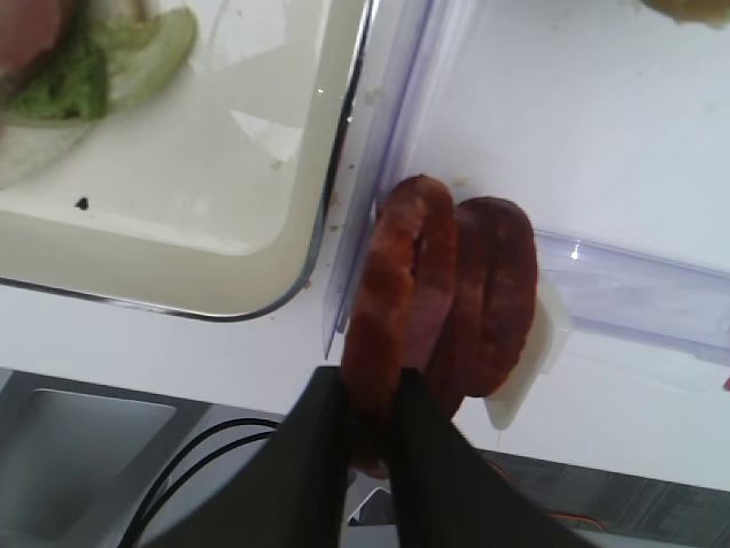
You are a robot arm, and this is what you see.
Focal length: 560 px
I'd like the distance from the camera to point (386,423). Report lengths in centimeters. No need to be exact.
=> 11 cm
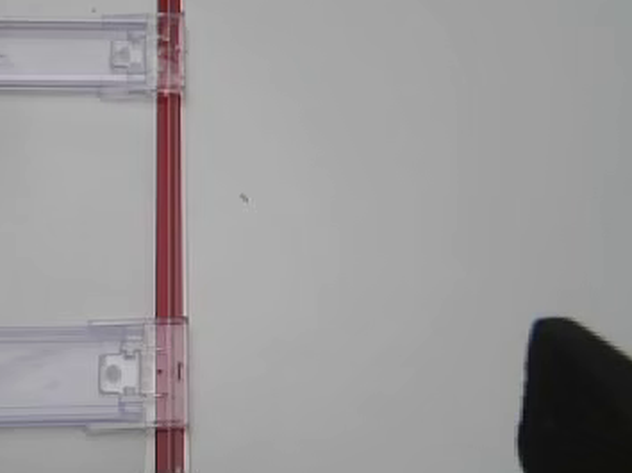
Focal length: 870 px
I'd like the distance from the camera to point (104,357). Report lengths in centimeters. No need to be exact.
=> 32 cm
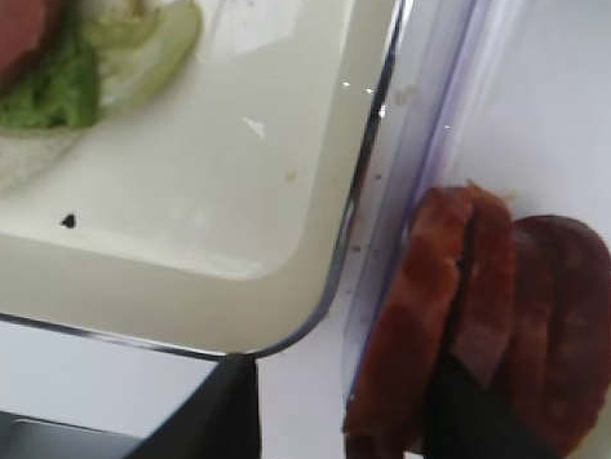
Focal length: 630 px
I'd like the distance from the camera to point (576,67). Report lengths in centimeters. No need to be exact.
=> 15 cm
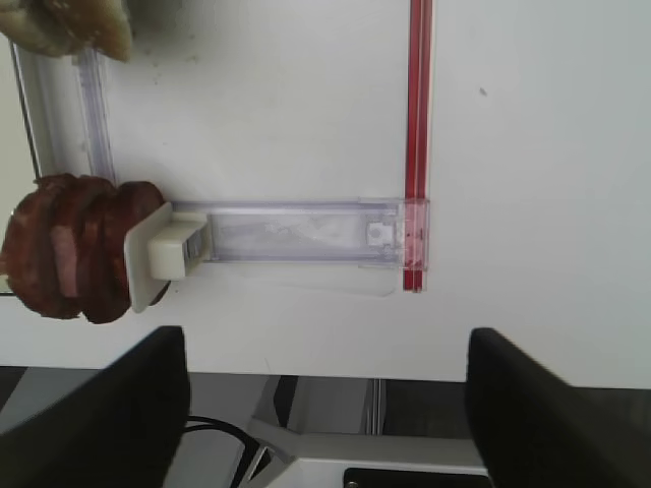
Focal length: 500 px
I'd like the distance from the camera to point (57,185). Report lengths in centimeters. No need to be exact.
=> 22 cm
